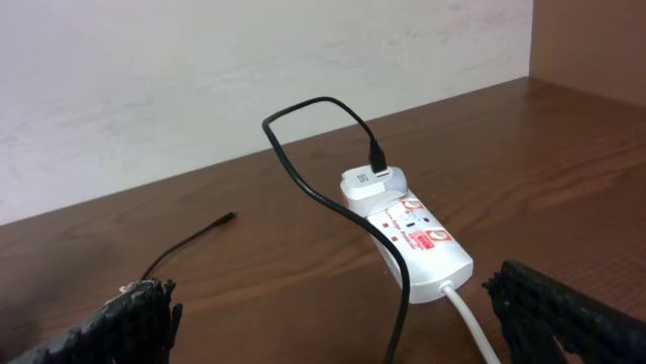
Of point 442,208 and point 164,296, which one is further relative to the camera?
point 442,208

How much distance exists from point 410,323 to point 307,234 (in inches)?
6.24

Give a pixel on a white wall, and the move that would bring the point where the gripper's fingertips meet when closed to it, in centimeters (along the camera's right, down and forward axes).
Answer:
(253, 71), offset (-11.2, -22.0, 45.9)

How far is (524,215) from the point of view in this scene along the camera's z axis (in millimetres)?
332

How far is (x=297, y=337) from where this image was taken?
0.273 metres

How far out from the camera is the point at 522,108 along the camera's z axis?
53.5 cm

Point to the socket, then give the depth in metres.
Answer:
(414, 238), 0.304 metres

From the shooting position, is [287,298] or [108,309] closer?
[108,309]

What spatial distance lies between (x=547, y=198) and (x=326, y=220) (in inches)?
9.52

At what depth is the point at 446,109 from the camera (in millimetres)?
597

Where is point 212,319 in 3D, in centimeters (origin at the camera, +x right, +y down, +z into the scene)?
(-10.1, 13.0, 30.8)

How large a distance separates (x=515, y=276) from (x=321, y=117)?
55.7 centimetres

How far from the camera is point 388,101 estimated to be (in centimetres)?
62.4

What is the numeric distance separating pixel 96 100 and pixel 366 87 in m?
0.459

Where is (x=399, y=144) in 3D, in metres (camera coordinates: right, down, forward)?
(0.127, -0.059, 0.526)

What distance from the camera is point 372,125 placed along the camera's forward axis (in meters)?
0.605

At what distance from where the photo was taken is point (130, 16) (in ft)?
1.595

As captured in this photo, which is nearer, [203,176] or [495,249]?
[495,249]

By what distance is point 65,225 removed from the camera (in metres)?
0.526
